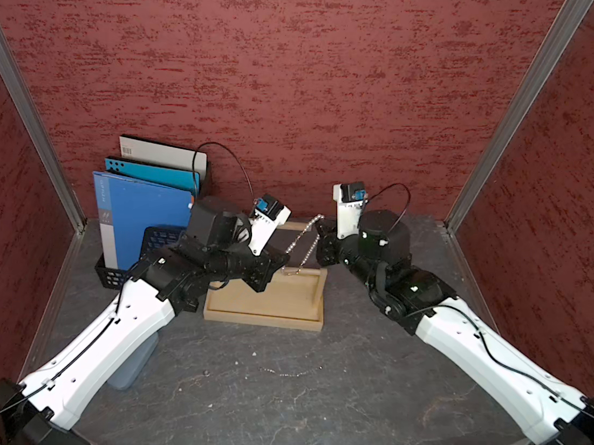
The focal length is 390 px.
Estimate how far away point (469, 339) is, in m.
0.484
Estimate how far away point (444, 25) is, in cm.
82.4
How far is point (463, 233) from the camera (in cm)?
124.1
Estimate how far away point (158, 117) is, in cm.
98.4
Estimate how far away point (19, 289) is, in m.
0.951
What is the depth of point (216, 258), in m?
0.574
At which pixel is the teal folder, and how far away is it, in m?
(171, 178), 0.948 m
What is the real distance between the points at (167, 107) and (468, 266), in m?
0.986
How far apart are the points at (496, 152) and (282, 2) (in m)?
0.689
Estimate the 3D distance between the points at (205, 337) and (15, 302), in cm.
45.9
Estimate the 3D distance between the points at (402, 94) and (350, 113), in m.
0.127
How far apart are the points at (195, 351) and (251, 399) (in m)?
0.179
